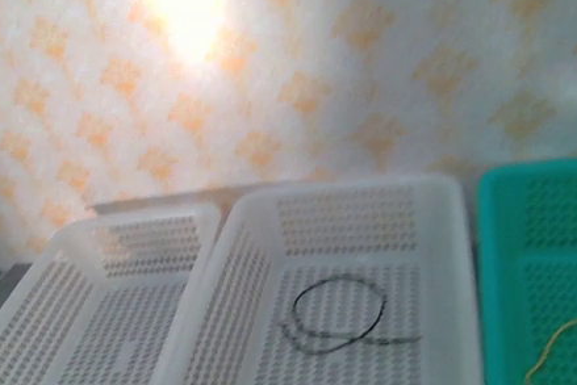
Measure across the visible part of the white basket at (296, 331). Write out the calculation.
Real size ≈ 26.2 cm
Edges: (180, 340), (475, 319)
Apparent size = √((475 − 180)² + (340 − 319)²) = 296 px
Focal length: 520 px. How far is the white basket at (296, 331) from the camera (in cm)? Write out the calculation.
Distance = focal length × real size / apparent size = 520 × 26.2 / 296 = 46.0 cm
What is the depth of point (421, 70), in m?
0.520
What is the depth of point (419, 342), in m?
0.533
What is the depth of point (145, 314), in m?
0.699
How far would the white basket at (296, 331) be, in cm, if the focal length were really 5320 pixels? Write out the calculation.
Distance = focal length × real size / apparent size = 5320 × 26.2 / 296 = 470.9 cm
